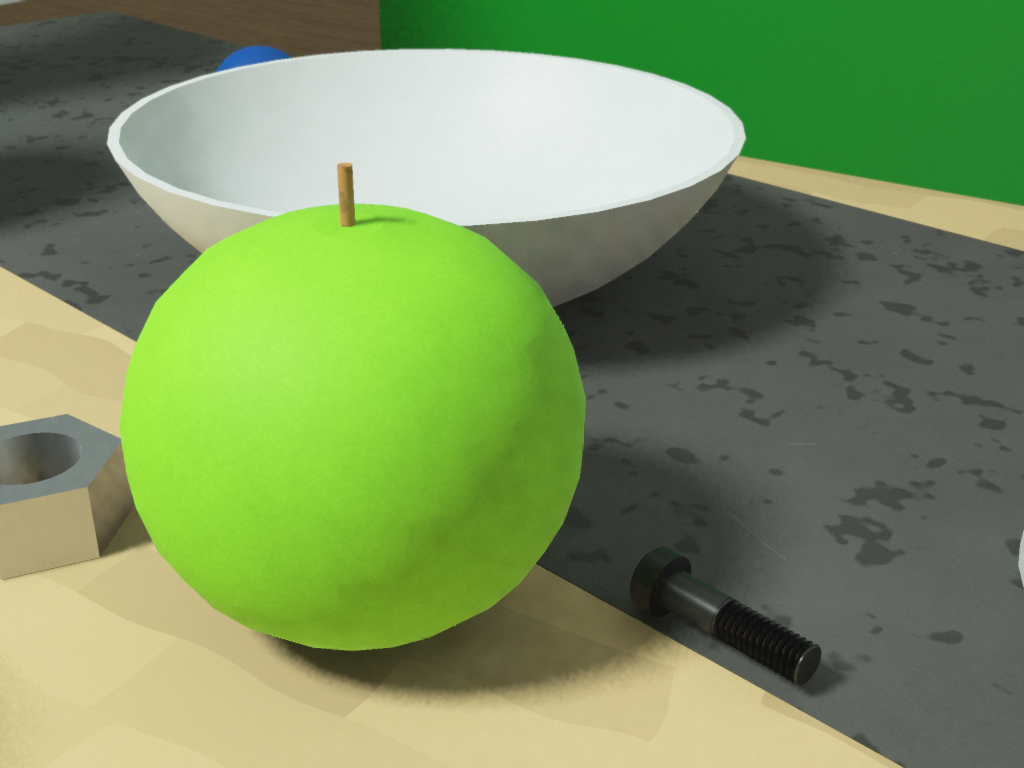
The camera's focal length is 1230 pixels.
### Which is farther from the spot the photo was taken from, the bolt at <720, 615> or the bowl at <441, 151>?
The bowl

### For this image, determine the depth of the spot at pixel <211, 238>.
12.0in

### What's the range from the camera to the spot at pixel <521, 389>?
7.6in

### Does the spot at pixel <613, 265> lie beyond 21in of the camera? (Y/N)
N

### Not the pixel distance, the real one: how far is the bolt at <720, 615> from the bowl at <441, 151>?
10.0in

